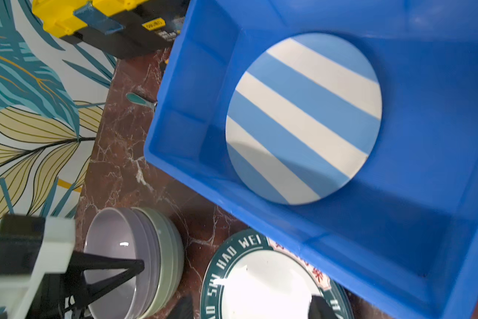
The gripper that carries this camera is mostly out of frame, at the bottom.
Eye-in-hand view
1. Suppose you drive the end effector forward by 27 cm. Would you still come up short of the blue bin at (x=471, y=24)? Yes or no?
No.
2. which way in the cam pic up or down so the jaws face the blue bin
up
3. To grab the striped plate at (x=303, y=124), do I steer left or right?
right
